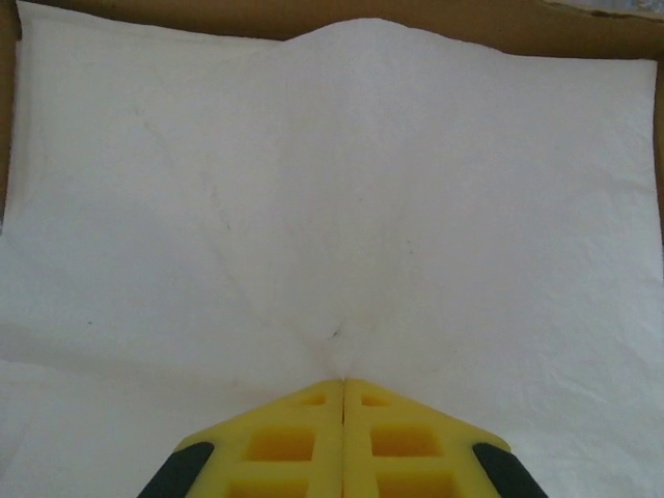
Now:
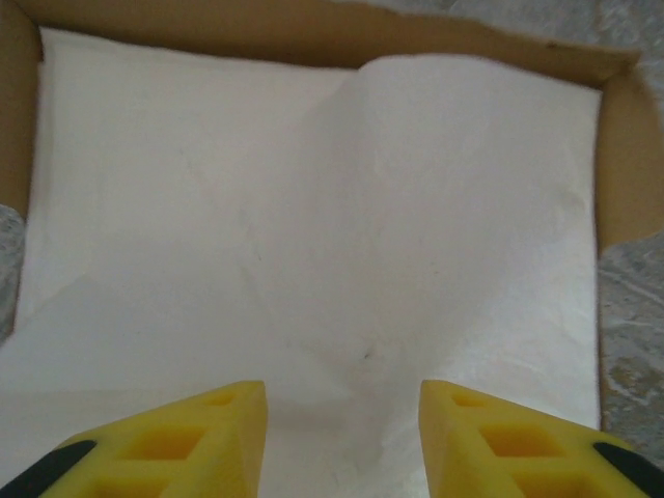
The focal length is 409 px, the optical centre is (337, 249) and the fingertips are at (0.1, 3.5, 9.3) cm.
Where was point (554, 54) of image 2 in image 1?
[605, 23]
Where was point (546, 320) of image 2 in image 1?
[606, 335]
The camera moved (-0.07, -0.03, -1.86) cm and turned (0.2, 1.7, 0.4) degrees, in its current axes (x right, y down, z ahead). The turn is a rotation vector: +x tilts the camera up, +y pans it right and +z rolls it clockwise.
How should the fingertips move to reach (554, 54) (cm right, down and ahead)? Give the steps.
In image 1: (605, 23)
Lens distortion: small
Without the rotation = (605, 23) rotated by (-0.2, -1.7, -0.4) degrees = (586, 27)
Parallax in x = 586 − 554 = 32 px
Pixels from centre = 586 − 337 = 249 px
Depth = (focal length × move right − pixels from centre × move ahead) ÷ parallax = (409 × (-0.07) − 249 × (-1.86)) ÷ 32 = (-28.63 − (-463.14)) ÷ 32 = 434.51 ÷ 32 = 13.6 cm
Right of the camera = (x − centre x) × depth ÷ focal length = (554 − 337) × 13.6 ÷ 409 = 7.2 cm
Down from the camera = (y − centre y) × depth ÷ focal length = (54 − 249) × 13.6 ÷ 409 = -6.5 cm
Offset = (right, down, depth) − fingertips = (7.2, -6.5, 13.6) − (0.1, 3.5, 9.3) = (7.1, -10.0, 4.3) cm
Between the fingers? no
